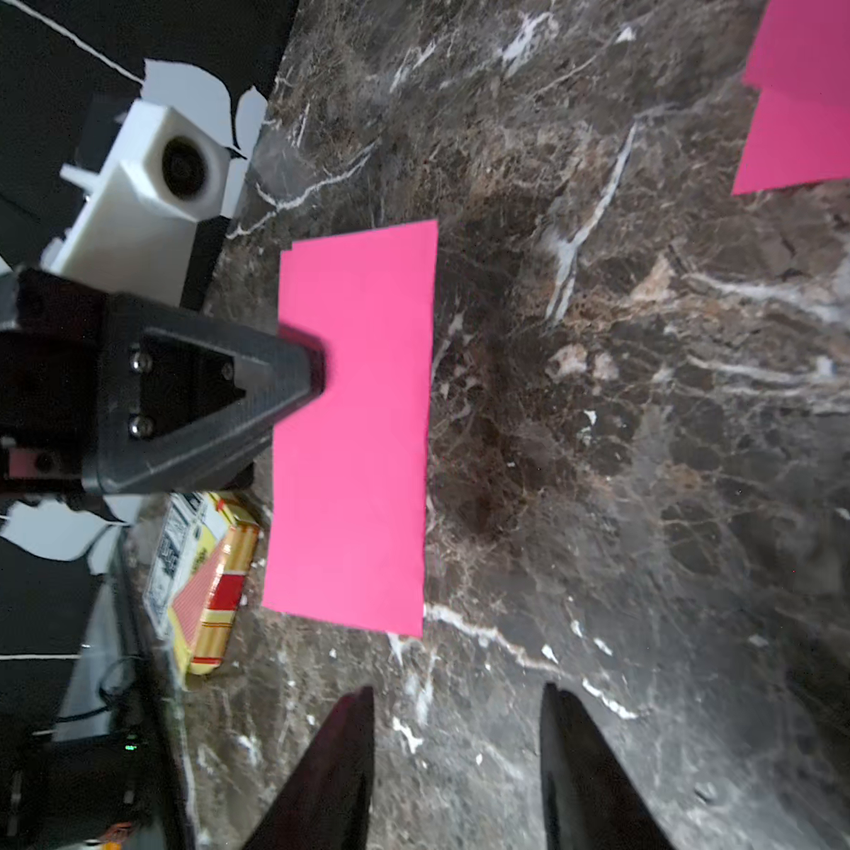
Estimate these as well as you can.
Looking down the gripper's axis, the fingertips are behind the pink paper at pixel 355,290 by 9.2 cm.
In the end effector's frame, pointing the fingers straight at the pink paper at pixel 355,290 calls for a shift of 3.2 cm left and 5.9 cm up.
